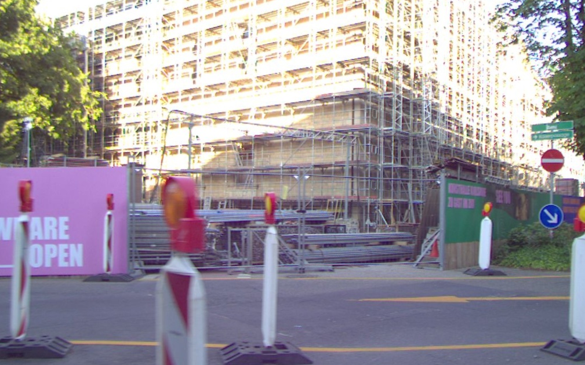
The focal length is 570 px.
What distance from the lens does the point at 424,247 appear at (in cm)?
1492

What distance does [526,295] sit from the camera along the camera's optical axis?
30.3ft

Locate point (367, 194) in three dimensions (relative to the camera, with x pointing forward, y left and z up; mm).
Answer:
(33084, -4310, -718)

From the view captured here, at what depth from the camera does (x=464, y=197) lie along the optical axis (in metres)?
14.4

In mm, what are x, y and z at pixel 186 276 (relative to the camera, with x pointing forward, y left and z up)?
(10148, 1910, -1627)

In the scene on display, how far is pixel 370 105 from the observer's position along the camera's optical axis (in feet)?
122

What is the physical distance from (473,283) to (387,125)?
24676mm

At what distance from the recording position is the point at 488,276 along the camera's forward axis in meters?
11.5

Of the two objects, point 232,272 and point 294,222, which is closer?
point 232,272

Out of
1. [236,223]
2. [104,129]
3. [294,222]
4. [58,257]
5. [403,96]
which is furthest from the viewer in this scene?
[104,129]

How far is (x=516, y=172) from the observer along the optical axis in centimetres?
5683

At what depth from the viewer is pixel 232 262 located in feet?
43.7

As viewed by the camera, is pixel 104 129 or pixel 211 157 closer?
pixel 211 157

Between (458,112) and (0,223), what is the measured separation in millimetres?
45329

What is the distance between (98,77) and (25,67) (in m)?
11.4

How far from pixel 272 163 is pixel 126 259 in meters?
27.3

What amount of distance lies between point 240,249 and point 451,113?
108ft

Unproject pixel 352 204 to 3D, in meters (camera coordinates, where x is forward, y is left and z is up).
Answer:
(35.57, -3.74, -1.31)

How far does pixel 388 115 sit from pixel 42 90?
77.0ft

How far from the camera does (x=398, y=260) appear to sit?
14.1 m

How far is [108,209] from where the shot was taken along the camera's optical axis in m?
10.3

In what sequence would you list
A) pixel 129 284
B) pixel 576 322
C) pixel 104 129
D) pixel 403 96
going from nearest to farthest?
pixel 576 322
pixel 129 284
pixel 403 96
pixel 104 129

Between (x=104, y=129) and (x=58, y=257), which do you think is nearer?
(x=58, y=257)
